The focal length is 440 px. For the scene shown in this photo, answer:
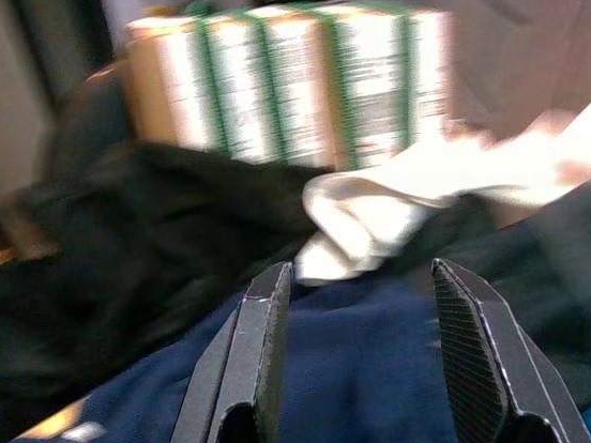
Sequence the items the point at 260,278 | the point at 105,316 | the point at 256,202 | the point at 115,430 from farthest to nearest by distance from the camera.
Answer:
the point at 256,202 > the point at 105,316 > the point at 115,430 > the point at 260,278

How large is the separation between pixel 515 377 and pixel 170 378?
186 mm

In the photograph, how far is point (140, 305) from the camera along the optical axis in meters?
0.244

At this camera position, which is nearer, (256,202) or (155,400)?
(155,400)

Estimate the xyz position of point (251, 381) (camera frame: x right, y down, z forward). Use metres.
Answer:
(-0.007, 0.026, 0.070)

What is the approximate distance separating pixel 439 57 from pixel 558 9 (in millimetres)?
802

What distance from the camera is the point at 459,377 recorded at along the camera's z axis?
8.6 cm

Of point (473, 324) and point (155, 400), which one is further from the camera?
point (155, 400)

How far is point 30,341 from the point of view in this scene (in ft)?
0.736

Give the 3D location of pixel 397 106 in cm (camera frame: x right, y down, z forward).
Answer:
(8.2, -9.2, 34.9)

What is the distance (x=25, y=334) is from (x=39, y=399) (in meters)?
0.035

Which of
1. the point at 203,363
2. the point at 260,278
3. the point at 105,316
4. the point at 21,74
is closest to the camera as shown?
the point at 203,363

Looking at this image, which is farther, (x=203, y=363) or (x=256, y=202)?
(x=256, y=202)

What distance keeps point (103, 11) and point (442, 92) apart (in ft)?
2.448

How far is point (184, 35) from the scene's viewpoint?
29.5cm

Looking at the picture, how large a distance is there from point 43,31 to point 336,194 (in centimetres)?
76.7

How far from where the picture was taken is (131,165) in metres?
0.272

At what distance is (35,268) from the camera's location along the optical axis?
246 mm

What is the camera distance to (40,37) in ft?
2.593

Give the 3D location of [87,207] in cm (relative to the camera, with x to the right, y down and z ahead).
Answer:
(-11.7, -0.8, 25.2)

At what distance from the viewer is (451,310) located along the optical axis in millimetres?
95

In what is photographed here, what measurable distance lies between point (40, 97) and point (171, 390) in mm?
791

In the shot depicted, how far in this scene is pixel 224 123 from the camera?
31.5 centimetres
